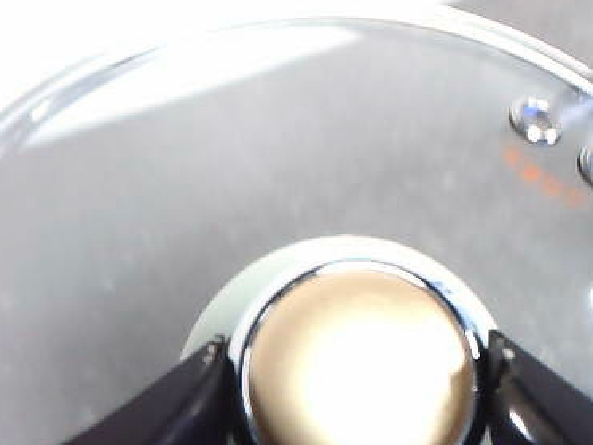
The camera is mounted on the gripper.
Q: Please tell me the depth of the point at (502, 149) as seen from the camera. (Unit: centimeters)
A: 75.7 centimeters
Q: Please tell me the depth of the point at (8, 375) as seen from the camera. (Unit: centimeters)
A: 59.5 centimeters
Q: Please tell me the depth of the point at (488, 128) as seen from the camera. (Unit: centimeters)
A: 78.6 centimeters
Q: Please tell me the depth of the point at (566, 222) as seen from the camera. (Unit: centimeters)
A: 67.5 centimeters
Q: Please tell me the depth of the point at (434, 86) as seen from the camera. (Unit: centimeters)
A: 84.4 centimeters
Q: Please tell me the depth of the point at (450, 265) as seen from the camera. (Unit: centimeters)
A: 64.5 centimeters
